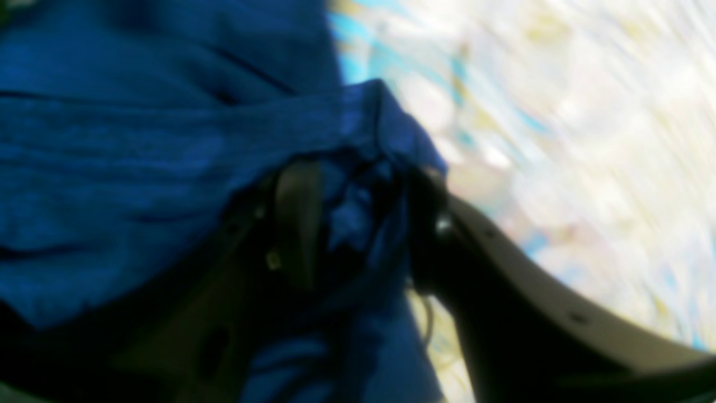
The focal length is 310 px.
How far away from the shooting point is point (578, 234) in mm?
155

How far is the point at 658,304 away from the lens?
7.17 inches

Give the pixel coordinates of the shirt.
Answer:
[140, 140]

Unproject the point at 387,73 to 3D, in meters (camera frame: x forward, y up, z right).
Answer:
(0.114, 0.048, 0.011)

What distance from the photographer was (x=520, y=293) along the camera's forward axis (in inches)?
2.31

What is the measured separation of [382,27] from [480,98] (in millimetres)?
47

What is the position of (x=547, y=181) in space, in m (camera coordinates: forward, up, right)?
(0.141, 0.010, 0.087)

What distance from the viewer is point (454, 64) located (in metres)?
0.117

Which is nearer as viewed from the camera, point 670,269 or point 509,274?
point 509,274

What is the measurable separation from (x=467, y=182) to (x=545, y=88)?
0.158 feet

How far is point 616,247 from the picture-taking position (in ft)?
0.528

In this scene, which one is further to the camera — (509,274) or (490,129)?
(490,129)

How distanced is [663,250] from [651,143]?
68mm

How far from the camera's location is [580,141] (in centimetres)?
13.5

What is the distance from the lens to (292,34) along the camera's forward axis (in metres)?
0.100

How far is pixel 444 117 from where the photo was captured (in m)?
0.125

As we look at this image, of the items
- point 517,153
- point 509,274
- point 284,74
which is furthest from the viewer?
point 517,153

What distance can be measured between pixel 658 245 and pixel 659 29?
0.111 metres
